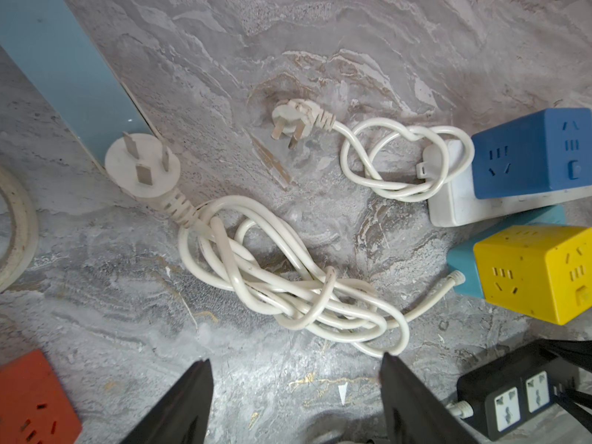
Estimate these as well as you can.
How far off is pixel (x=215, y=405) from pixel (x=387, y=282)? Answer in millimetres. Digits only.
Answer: 181
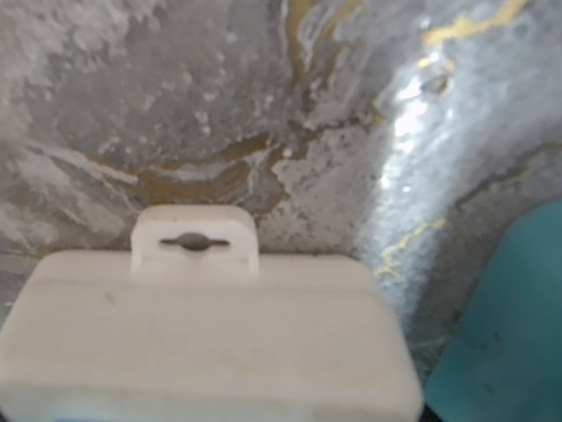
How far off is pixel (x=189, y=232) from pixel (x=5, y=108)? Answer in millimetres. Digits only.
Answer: 41
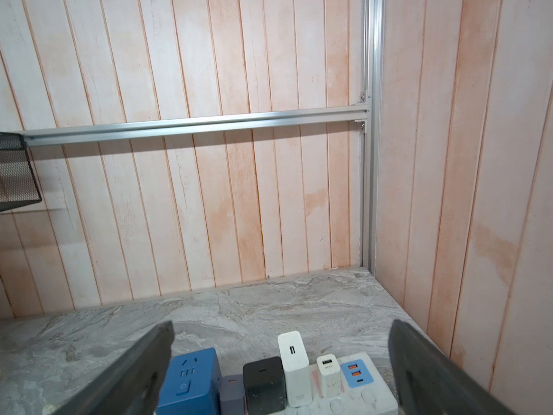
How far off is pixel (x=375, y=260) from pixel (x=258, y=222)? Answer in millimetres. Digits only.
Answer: 331
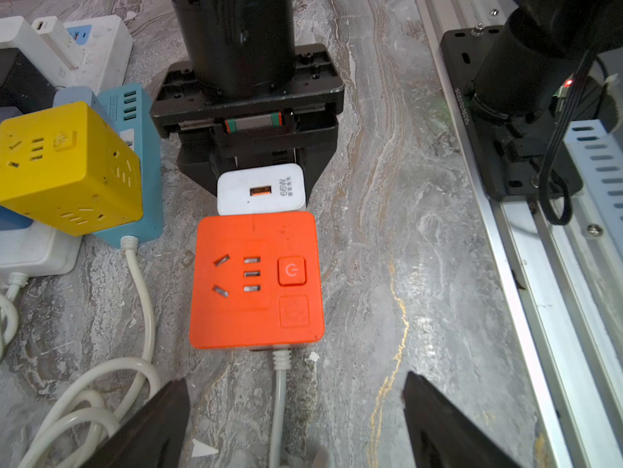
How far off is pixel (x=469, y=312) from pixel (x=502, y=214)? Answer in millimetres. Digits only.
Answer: 87
